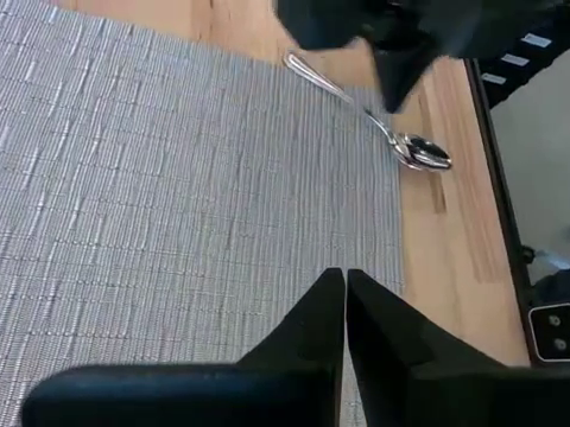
In the real scene, the surface at (371, 72) and the surface at (168, 338) are separated by 11.7 inches, point to point.
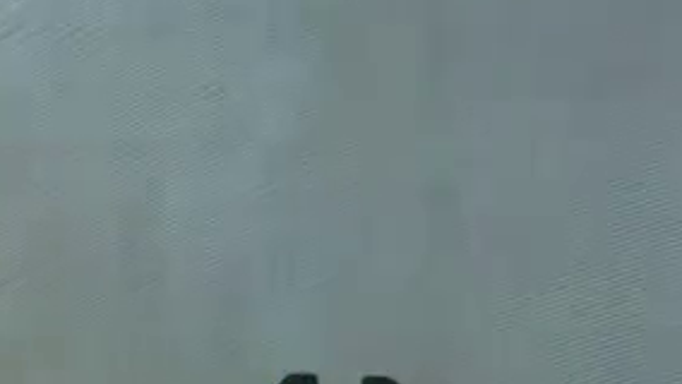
In the real scene, the surface at (27, 219) and the surface at (183, 265) are separated by 1.4 inches, point to point.
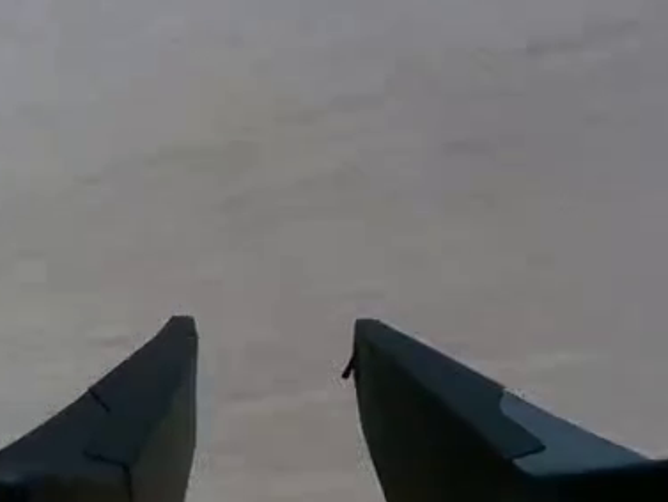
In the real scene, the surface at (619, 261) and the surface at (93, 329) are separated by 5.2 inches, point to point.
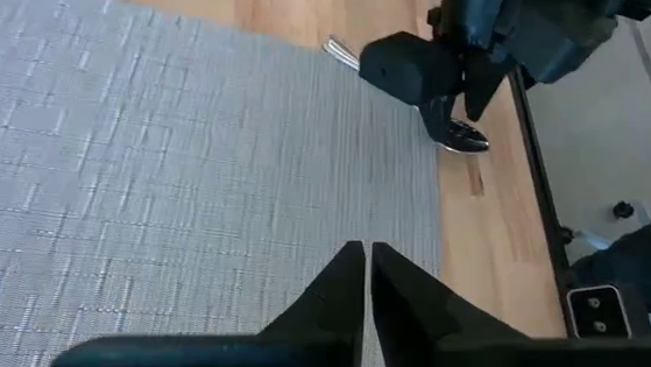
In the real scene, the surface at (220, 240) and the surface at (397, 11) are separated by 12.0 inches, point to point.
